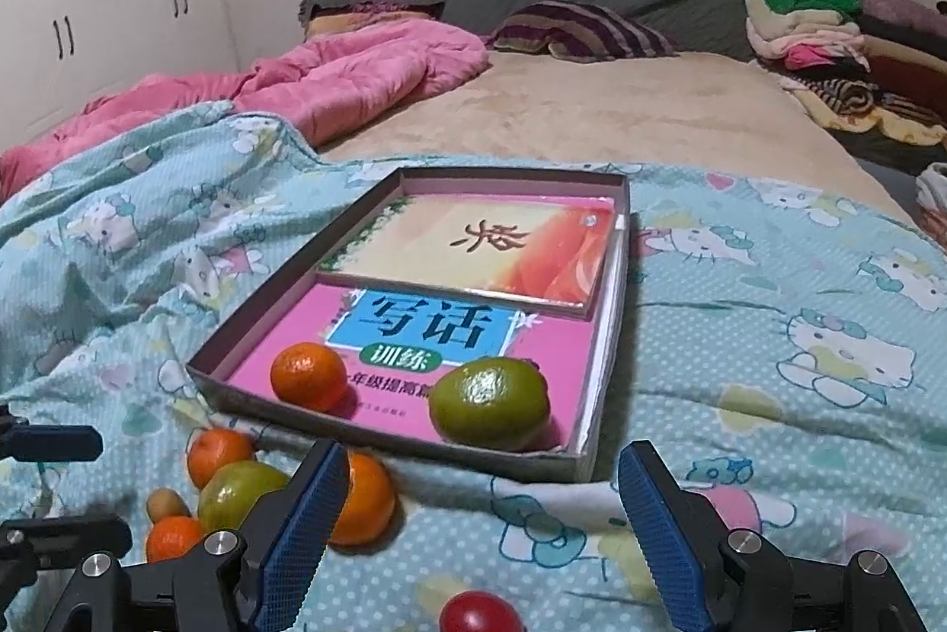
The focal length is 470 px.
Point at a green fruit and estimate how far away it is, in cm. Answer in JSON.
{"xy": [490, 402], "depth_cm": 19.1}
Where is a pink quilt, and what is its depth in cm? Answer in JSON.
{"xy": [329, 85], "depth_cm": 70.8}
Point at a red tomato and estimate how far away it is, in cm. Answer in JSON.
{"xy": [481, 629], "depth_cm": 13.5}
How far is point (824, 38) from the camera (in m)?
0.994
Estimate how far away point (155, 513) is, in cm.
17.4
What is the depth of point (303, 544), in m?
0.081
